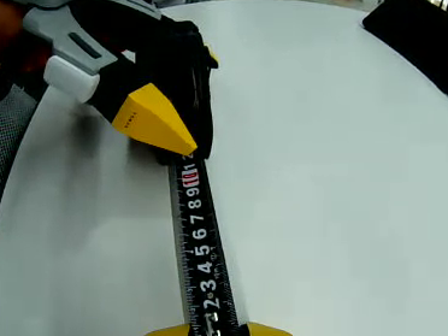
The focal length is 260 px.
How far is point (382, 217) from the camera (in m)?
0.148
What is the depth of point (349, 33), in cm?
32.5
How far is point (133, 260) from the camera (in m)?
0.143
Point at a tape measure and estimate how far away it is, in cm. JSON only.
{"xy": [213, 320], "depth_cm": 10.6}
